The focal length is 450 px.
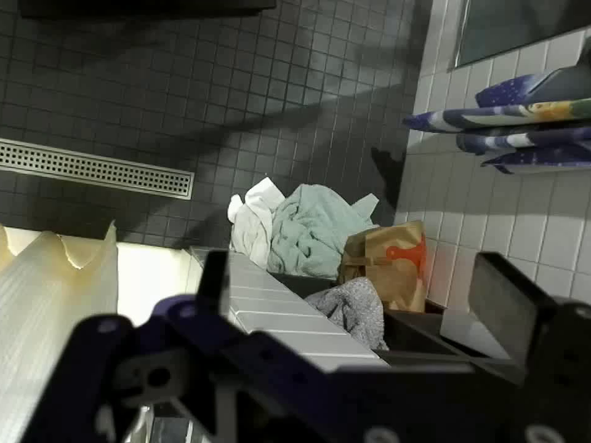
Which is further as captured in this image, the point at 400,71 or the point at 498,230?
the point at 400,71

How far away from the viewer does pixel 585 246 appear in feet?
2.680

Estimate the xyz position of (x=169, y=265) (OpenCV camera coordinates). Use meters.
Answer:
(-0.323, 0.113, 1.141)

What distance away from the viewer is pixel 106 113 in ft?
3.576

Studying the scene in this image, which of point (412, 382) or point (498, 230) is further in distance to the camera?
point (498, 230)

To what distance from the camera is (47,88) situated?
1041 mm

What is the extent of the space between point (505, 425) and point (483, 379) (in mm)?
21

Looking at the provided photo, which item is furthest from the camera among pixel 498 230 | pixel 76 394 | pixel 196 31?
pixel 196 31

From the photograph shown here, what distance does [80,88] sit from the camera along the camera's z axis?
1064mm

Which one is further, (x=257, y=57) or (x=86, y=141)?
(x=257, y=57)

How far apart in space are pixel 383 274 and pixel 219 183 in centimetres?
48.4

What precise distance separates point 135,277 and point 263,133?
0.504 metres

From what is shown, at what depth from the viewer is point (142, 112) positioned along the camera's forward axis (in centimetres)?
111.6

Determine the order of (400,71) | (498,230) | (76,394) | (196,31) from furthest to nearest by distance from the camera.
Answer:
(400,71) → (196,31) → (498,230) → (76,394)

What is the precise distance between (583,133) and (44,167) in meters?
1.095

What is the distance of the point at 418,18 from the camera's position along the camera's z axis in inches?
53.19

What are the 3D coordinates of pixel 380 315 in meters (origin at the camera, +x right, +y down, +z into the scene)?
(0.161, 0.181, 0.878)

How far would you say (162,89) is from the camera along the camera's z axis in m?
1.126

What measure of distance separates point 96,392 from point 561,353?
93 mm

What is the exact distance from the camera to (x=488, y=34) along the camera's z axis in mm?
1124

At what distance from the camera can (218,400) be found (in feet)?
0.317

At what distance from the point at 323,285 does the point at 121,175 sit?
591 mm

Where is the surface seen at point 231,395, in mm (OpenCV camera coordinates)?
(-14, 37, 94)
